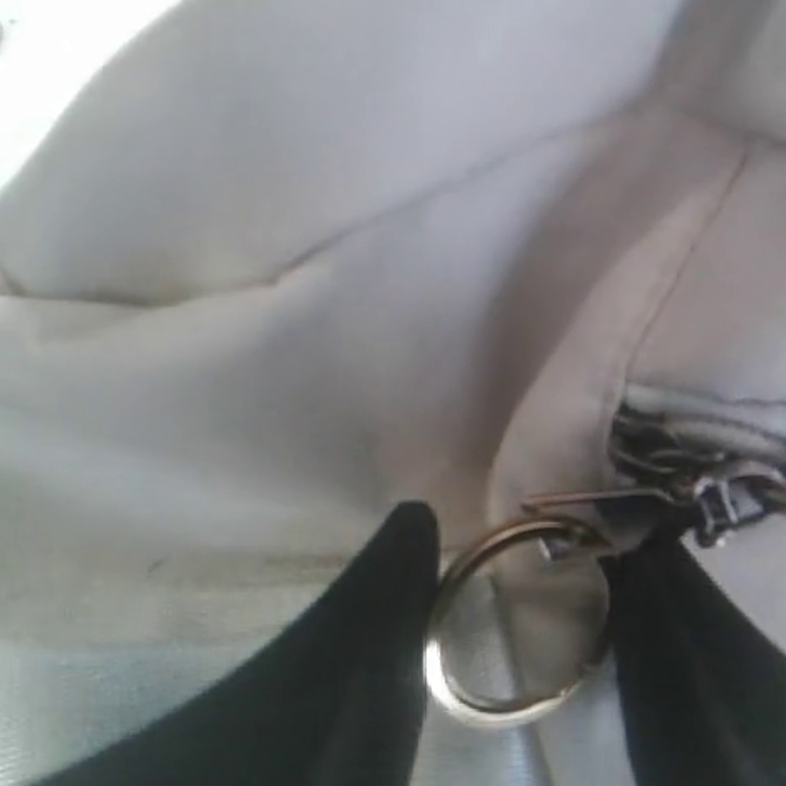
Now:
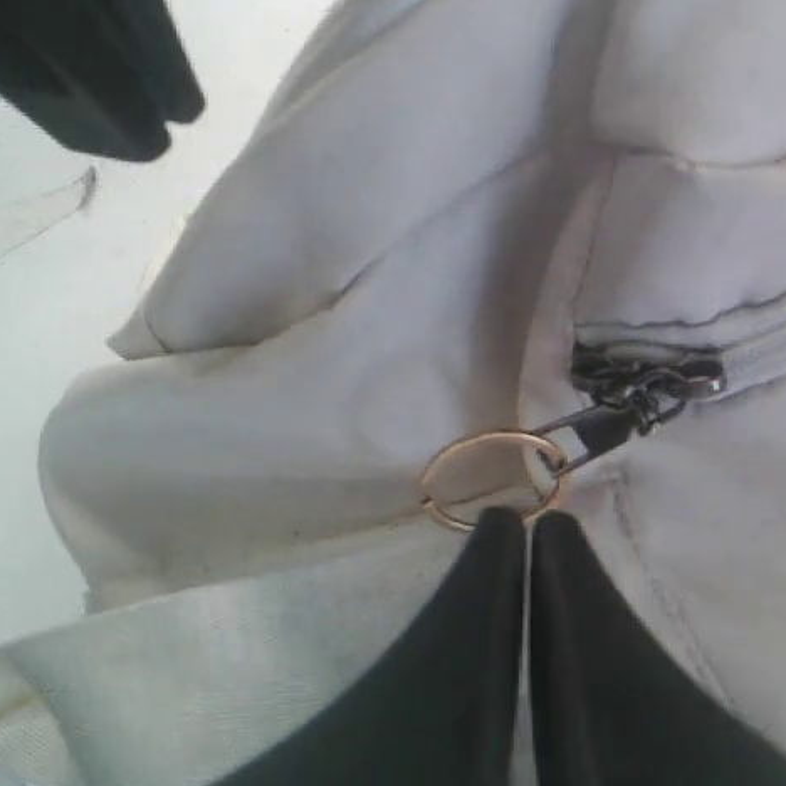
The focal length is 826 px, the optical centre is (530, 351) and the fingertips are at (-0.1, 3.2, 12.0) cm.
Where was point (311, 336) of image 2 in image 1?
[230, 318]
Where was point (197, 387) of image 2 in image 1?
[47, 353]
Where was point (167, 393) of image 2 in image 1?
[5, 351]
